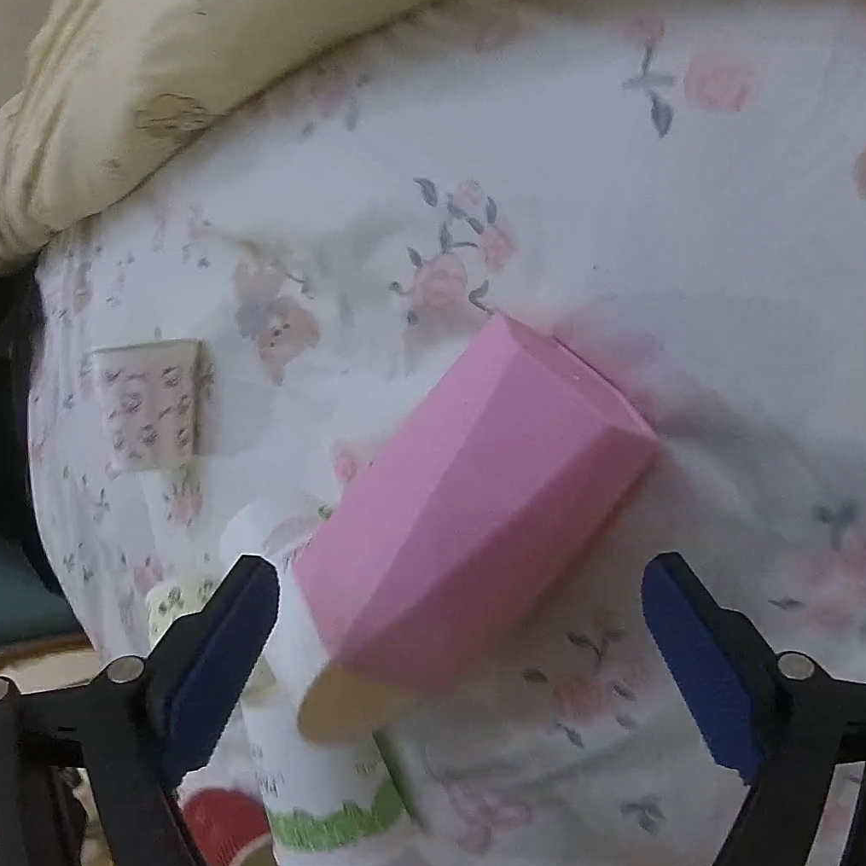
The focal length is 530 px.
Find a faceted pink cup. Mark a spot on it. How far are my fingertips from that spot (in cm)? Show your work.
Where the fingertips would meet: at (464, 564), depth: about 12.9 cm
Faceted pink cup: at (481, 500), depth: about 11.4 cm
Ahead = object depth - fingertip depth = 11.4 - 12.9 = -1.5 cm
Right of the fingertips: about 0.4 cm
Down from the fingertips: about -1.9 cm
Straight-line distance = sqrt(ahead^2 + right^2 + down^2) = sqrt((-1.5)^2 + 0.4^2 + (-1.9)^2) = 2.5 cm
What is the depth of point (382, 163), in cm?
17.5
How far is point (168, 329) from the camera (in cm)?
29.9
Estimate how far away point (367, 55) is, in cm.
17.7
